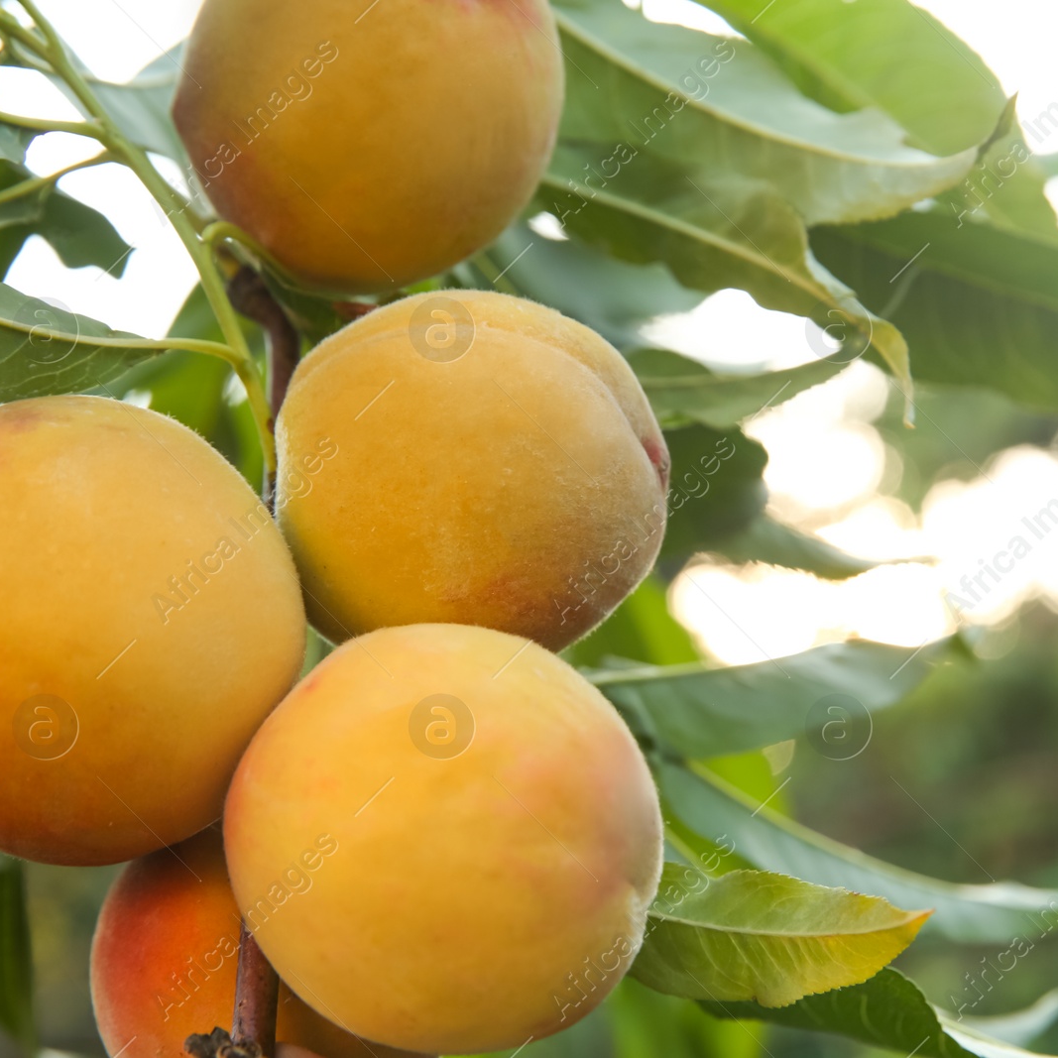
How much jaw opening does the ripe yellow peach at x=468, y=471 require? 6.4 cm
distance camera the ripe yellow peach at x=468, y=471 27.0 cm
